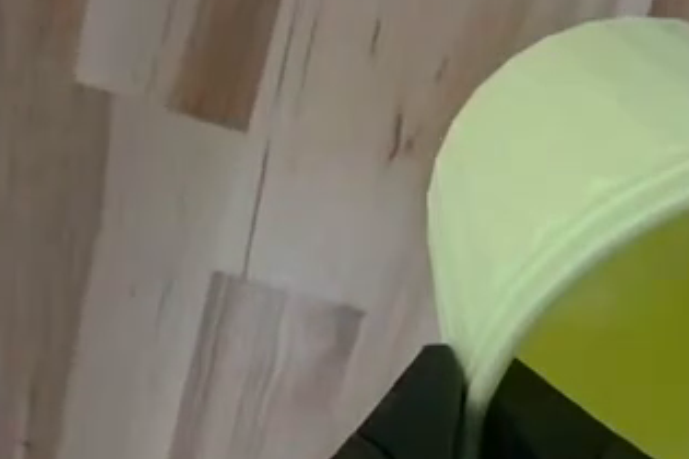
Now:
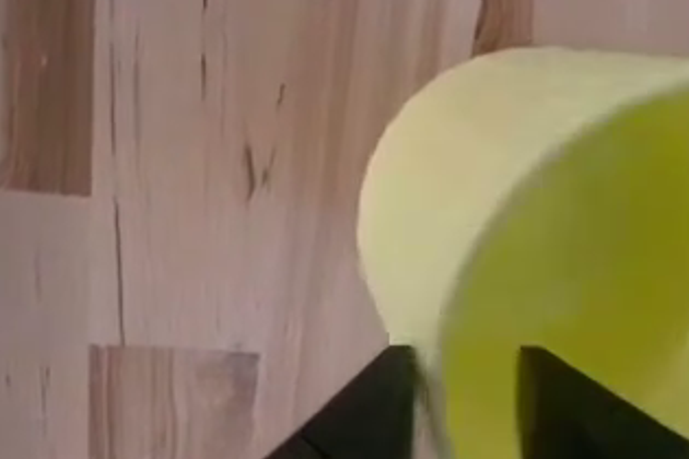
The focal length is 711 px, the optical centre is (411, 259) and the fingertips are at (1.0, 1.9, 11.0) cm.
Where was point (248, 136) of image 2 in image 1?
[401, 104]
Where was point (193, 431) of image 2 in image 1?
[288, 373]
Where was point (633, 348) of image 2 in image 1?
out of view
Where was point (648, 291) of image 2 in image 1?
out of view
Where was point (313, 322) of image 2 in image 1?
[422, 291]
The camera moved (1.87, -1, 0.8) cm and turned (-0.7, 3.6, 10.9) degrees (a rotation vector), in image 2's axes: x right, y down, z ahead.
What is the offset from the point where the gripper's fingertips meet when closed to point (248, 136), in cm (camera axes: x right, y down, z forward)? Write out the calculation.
In image 1: (401, 104)
Lens distortion: small
Corrected for the turn = (401, 104) rotated by (0.7, -3.6, -10.9) degrees = (326, 103)
Shift in x = 326 - 248 = 78 px
Pixels from centre = 326 - 411 = -85 px
Depth = (focal length * move right - pixels from centre * move ahead) / shift = (711 * 1.87 - (-85) * 0.8) / 78 = (1329.57 - (-68)) / 78 = 1397.57 / 78 = 17.9 cm
Right of the camera = (x - centre x) * depth / focal length = (248 - 411) * 17.9 / 711 = -4.1 cm
Down from the camera = (y - centre y) * depth / focal length = (136 - 259) * 17.9 / 711 = -3.1 cm
From the fingertips = (right, down, depth) - fingertips = (-4.1, -3.1, 17.9) - (1.0, 1.9, 11.0) = (-5.1, -5.0, 6.9) cm
Would closing now pinch that exact spot? no
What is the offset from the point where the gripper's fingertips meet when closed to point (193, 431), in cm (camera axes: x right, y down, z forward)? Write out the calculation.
In image 1: (288, 373)
Lens distortion: small
Corrected for the turn = (288, 373) rotated by (0.7, -3.6, -10.9) degrees = (265, 391)
Shift in x = 265 - 193 = 72 px
Pixels from centre = 265 - 411 = -146 px
Depth = (focal length * move right - pixels from centre * move ahead) / shift = (711 * 1.87 - (-146) * 0.8) / 72 = (1329.57 - (-116.8)) / 72 = 1446.37 / 72 = 20.1 cm
Right of the camera = (x - centre x) * depth / focal length = (193 - 411) * 20.1 / 711 = -6.2 cm
Down from the camera = (y - centre y) * depth / focal length = (431 - 259) * 20.1 / 711 = 4.9 cm
From the fingertips = (right, down, depth) - fingertips = (-6.2, 4.9, 20.1) - (1.0, 1.9, 11.0) = (-7.2, 3.0, 9.1) cm
Would closing now pinch that exact spot? no
